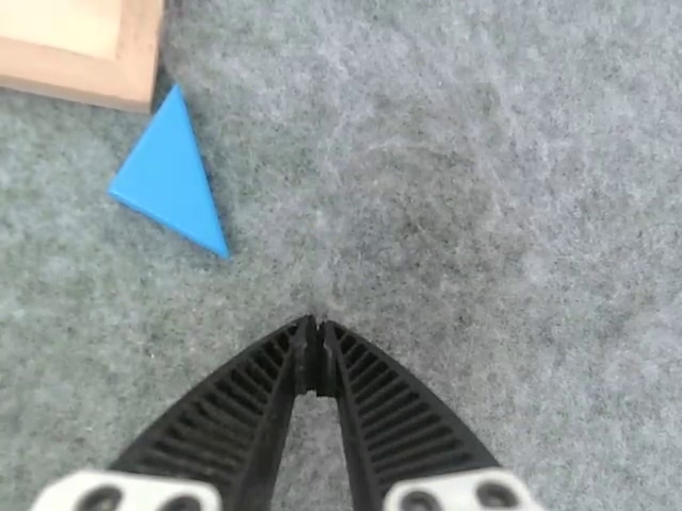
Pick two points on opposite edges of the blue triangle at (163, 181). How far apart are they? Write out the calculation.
True size ≈ 2.4 cm
Opposite edges: (115, 196), (203, 170)
Size in pixels = √((203 - 115)² + (196 - 170)²) = 92 px
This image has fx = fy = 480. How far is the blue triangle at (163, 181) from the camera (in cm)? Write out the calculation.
Distance from the camera = focal length · true size / size in pixels = 480 · 2.4 / 92 = 12.5 cm
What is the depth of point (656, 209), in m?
0.201
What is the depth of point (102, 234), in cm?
13.1
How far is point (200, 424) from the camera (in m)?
0.090
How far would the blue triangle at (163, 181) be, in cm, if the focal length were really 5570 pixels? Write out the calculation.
Distance from the camera = focal length · true size / size in pixels = 5570 · 2.4 / 92 = 145.3 cm
